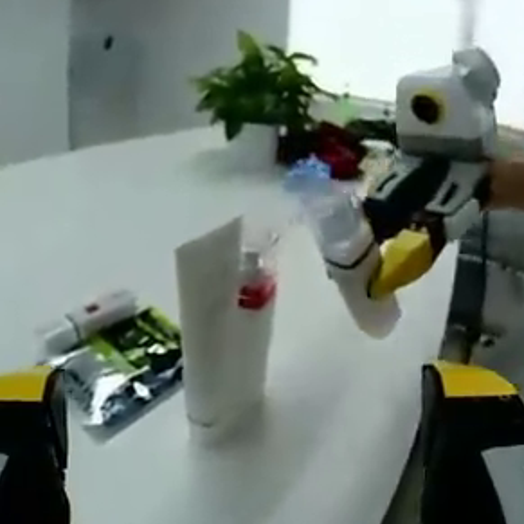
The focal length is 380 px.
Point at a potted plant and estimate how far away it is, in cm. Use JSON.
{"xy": [260, 96], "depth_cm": 94.8}
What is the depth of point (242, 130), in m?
1.04
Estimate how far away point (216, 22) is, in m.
2.44
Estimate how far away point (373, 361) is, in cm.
36.7
